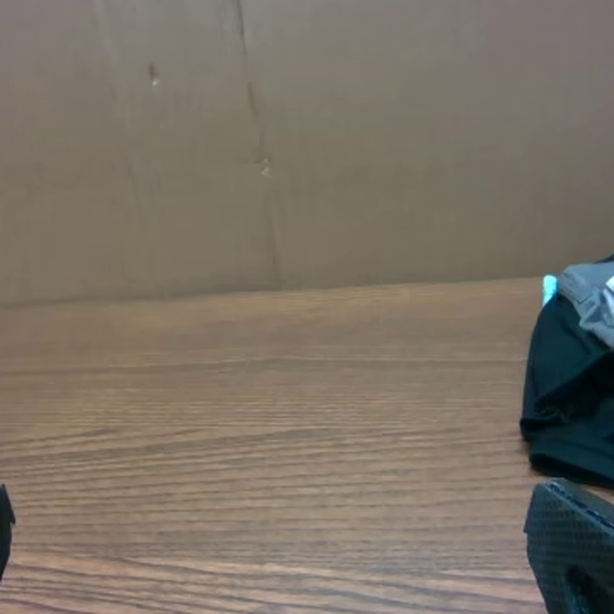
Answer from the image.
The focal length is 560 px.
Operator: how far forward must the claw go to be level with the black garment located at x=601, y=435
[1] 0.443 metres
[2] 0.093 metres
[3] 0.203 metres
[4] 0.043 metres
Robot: 3
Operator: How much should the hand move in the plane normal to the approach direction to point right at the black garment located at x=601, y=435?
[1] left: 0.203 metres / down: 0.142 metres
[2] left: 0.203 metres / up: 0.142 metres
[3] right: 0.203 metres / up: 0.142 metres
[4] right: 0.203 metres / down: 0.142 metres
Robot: 4
